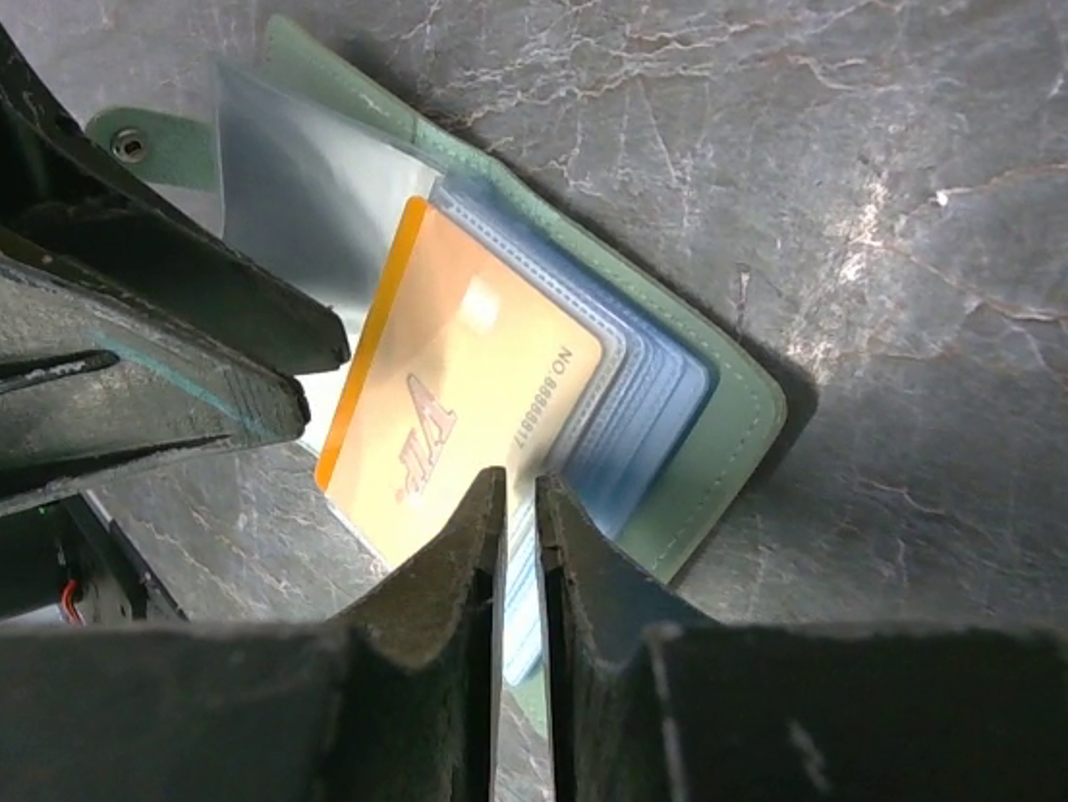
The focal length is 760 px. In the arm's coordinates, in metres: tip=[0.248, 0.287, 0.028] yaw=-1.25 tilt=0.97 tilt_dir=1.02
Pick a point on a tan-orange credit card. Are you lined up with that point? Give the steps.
Tan-orange credit card: at (470, 372)
Spot straight below the gripper: (575, 469)
Gap right in the image ~ -0.014 m
Gap up in the image ~ 0.021 m
Image right, in the arm's axes = (cos(yaw), sin(yaw)) = (cos(-1.25), sin(-1.25)) = (0.315, -0.949)
Image up, in the arm's axes = (-sin(yaw), cos(yaw)) = (0.949, 0.315)
Move = gap right * image right + gap up * image up = -0.014 * (0.315, -0.949) + 0.021 * (0.949, 0.315) = (0.016, 0.020) m
Goal = tip + move = (0.248, 0.287) + (0.016, 0.020) = (0.264, 0.307) m
Distance to move = sqrt(0.016**2 + 0.020**2) = 0.026 m
Lined up (within 0.02 m)? 0.026 >= 0.02, so no
